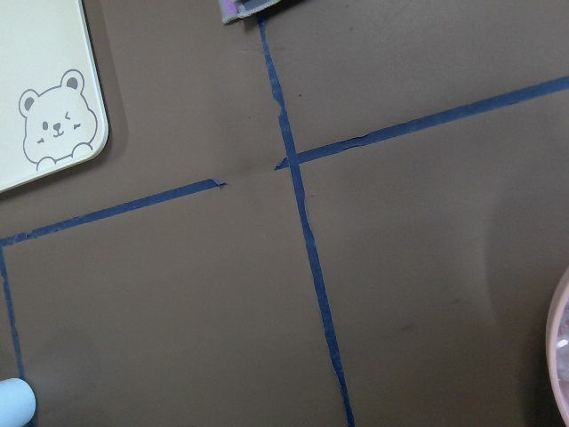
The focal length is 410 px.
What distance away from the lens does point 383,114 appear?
0.366 metres

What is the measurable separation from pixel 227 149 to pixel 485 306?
276 millimetres

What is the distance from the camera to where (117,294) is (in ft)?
1.502

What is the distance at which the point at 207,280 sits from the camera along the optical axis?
1.386 feet

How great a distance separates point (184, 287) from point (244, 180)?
0.428ft

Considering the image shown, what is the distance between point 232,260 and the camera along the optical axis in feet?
1.356

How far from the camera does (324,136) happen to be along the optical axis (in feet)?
1.257

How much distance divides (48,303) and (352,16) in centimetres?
46.2

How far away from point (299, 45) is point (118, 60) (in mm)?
207

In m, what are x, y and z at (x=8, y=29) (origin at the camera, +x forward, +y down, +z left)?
(0.503, -0.225, 0.341)

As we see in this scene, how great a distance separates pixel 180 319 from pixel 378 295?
0.207 m

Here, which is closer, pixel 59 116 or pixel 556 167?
pixel 556 167

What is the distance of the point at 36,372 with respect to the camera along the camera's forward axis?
19.53 inches

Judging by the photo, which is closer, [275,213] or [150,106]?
[275,213]

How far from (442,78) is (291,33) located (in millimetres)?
146

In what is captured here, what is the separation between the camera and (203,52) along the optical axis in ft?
1.381

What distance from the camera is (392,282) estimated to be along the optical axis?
1.198 ft

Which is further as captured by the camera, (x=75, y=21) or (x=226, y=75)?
(x=75, y=21)

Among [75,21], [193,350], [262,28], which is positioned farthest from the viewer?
[75,21]

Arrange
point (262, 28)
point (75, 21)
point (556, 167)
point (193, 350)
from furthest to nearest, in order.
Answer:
point (75, 21), point (193, 350), point (262, 28), point (556, 167)

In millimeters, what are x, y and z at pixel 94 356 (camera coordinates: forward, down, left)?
(469, 165, 218)

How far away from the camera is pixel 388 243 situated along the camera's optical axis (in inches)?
14.41

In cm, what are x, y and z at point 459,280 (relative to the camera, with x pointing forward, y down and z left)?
(34.8, 5.8, -14.7)
